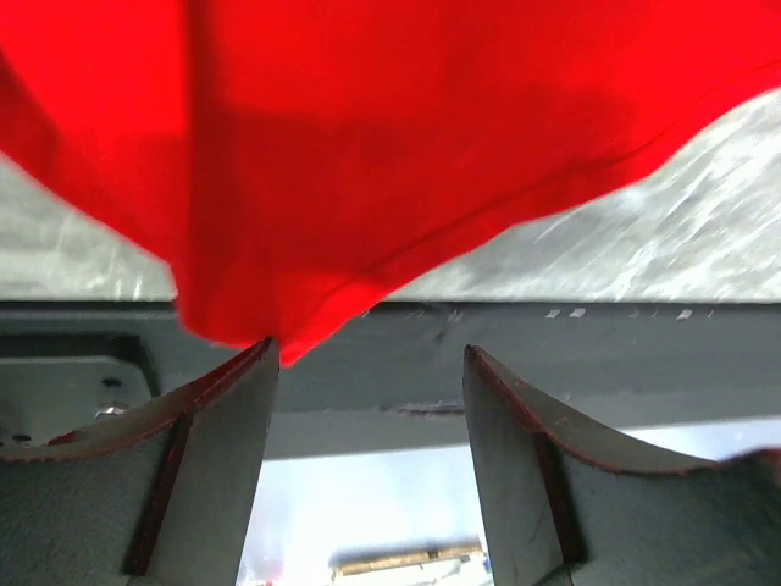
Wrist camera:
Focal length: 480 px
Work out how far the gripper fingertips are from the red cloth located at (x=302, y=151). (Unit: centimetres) about 6.5 centimeters
